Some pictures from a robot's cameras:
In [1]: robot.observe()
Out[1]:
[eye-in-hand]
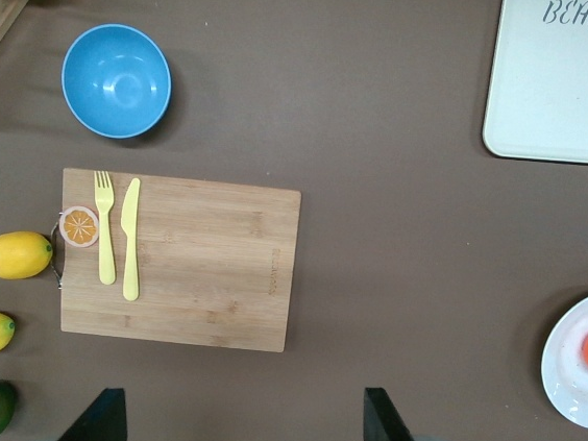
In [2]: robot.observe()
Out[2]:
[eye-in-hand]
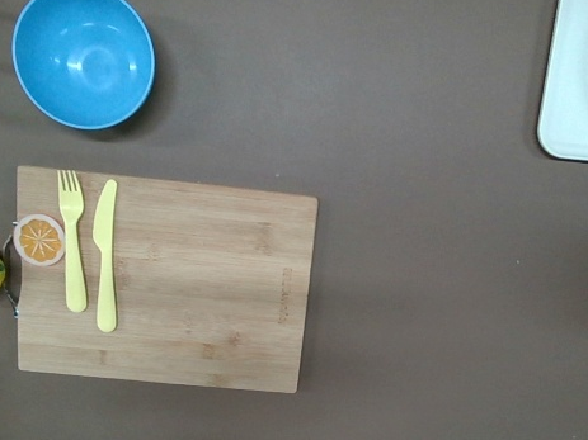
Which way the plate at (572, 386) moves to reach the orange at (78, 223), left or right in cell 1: left.
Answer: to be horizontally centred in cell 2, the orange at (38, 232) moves right.
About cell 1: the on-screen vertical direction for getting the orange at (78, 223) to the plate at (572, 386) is down
